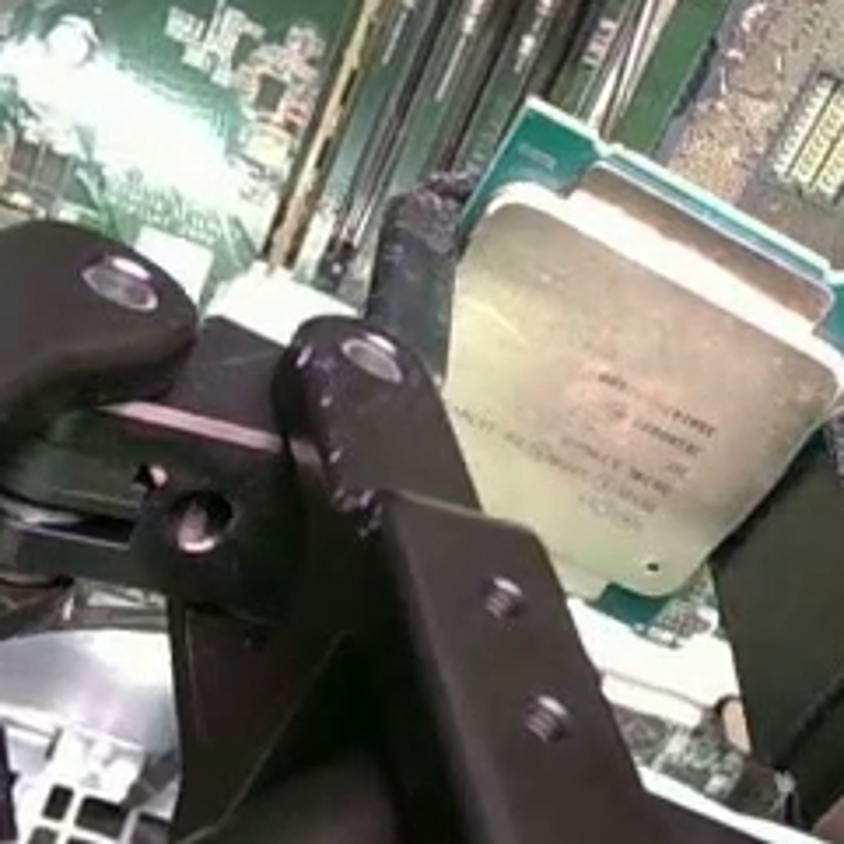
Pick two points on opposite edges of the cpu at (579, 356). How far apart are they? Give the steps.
Real span ≈ 4.2 cm
Edges: (452, 284), (783, 473)
Span in the image = √((783 − 452)² + (473 − 284)²) = 381 px
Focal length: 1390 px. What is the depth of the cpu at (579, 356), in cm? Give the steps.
Distance = focal length × real span ÷ span in the image = 1390 × 4.2 ÷ 381 = 15.3 cm
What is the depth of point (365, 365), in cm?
11.4
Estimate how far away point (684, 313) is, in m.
0.143
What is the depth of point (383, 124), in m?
0.230
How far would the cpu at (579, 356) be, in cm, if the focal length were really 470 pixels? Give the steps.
Distance = focal length × real span ÷ span in the image = 470 × 4.2 ÷ 381 = 5.2 cm
